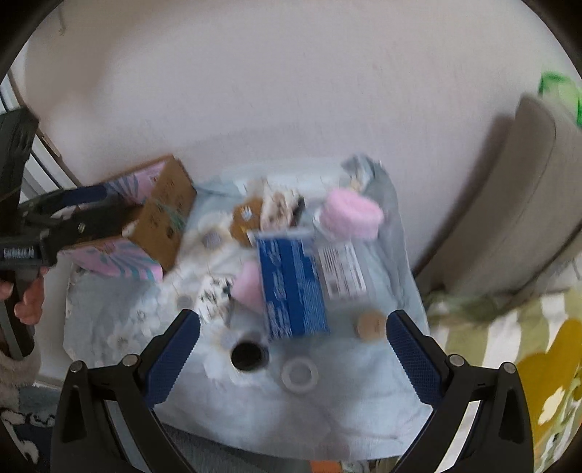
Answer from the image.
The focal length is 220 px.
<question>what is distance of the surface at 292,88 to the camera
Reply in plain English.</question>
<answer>From the lens, the surface at 292,88 is about 0.23 m away.</answer>
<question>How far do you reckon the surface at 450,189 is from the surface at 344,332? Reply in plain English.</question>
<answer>The direct distance between the surface at 450,189 and the surface at 344,332 works out to 0.32 m.</answer>
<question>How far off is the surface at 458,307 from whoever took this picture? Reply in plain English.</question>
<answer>The distance between the lens and the surface at 458,307 is 0.38 m.</answer>
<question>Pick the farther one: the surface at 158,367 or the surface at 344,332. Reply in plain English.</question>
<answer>Comparing the surface at 158,367 with the surface at 344,332, the object at greater depth is the surface at 344,332.</answer>
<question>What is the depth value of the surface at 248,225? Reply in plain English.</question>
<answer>From where the picture was taken, the surface at 248,225 is about 0.28 m away.</answer>
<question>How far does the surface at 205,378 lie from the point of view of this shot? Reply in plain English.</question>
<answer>The distance from the camera to the surface at 205,378 is 0.22 m.</answer>
